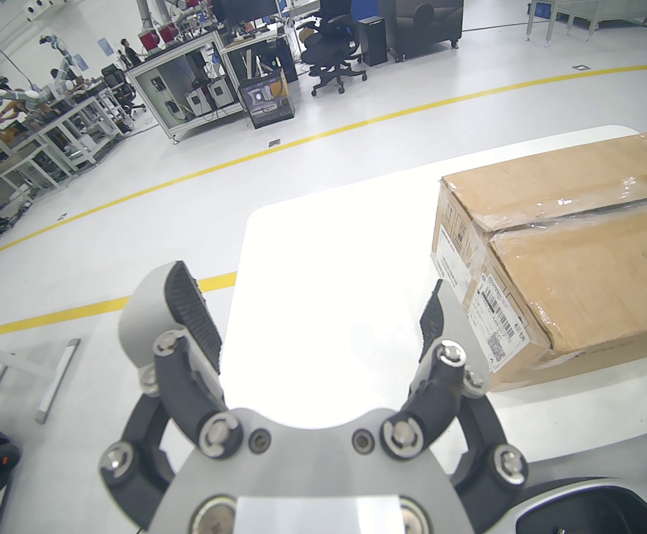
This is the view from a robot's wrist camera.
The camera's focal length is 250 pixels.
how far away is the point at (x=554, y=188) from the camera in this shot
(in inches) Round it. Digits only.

11

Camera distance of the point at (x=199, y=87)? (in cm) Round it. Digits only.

268

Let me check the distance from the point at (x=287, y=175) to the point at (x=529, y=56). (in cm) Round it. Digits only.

275

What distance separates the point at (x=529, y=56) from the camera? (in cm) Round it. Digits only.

228

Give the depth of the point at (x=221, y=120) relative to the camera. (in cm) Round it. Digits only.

314

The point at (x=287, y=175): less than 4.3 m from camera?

yes

